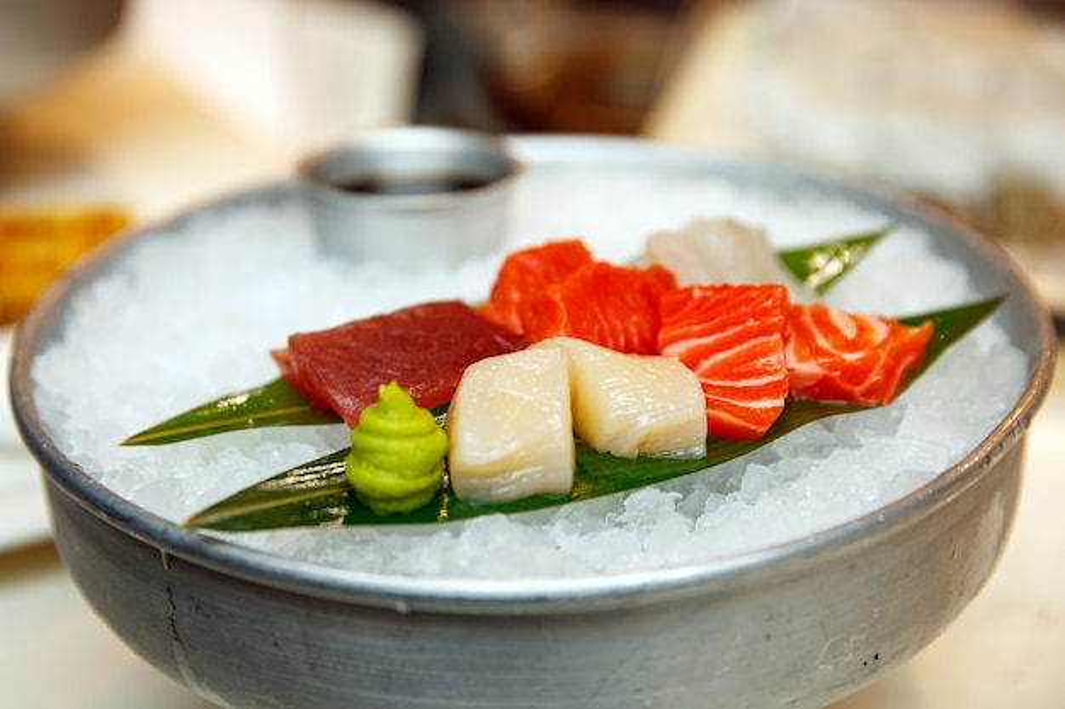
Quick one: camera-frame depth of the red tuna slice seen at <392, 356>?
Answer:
0.494 m
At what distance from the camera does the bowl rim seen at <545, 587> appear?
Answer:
0.404 m
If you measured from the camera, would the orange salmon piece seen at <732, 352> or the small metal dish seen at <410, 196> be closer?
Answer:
the orange salmon piece
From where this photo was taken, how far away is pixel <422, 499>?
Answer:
0.445 m
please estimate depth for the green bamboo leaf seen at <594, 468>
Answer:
0.464 m
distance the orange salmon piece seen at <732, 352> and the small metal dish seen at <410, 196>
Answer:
0.196 m
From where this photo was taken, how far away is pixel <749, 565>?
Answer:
0.410 m
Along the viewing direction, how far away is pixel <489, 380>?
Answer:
0.459 m
